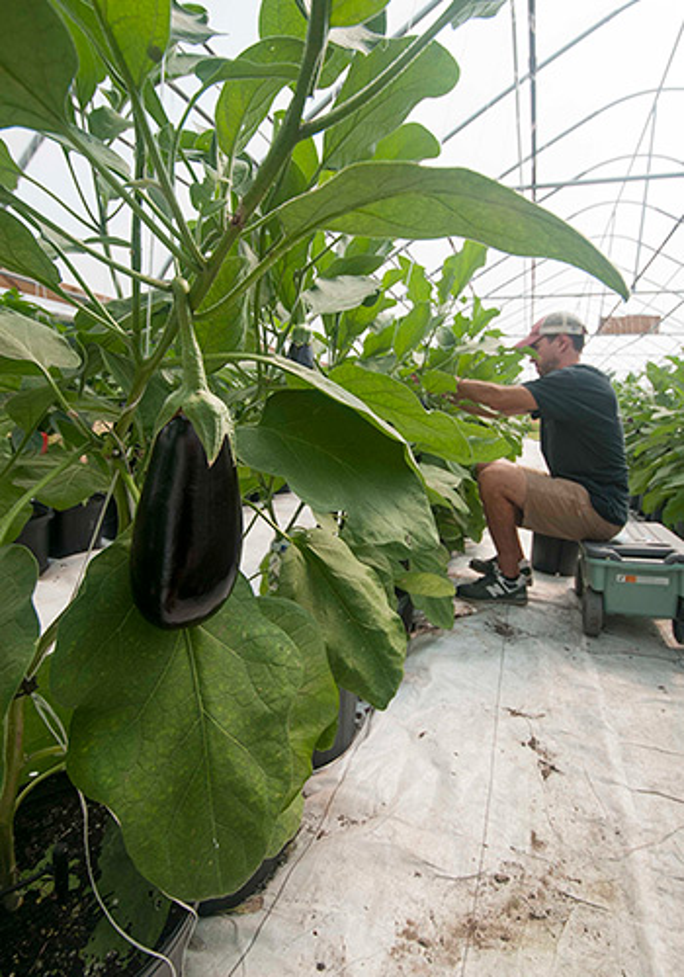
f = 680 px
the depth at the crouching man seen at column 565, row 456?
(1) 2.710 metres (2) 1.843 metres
1
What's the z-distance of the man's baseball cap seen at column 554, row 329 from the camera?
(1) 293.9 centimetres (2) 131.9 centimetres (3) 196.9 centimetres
1
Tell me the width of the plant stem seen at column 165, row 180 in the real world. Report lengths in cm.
0.8 centimetres
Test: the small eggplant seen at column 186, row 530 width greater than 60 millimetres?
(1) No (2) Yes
2
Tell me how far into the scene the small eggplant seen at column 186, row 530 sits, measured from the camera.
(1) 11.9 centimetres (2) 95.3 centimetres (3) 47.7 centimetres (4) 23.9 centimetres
3
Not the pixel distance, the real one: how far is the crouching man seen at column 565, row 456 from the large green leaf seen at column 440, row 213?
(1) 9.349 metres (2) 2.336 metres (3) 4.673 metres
2
